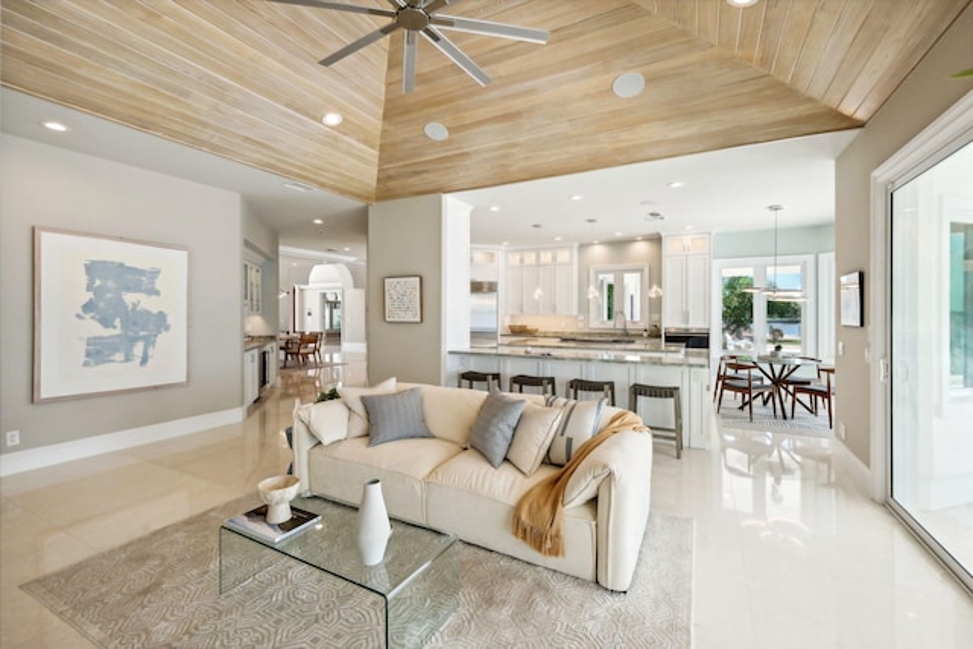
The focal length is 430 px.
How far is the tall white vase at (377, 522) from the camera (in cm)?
179.2
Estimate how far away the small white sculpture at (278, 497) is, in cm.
204.5
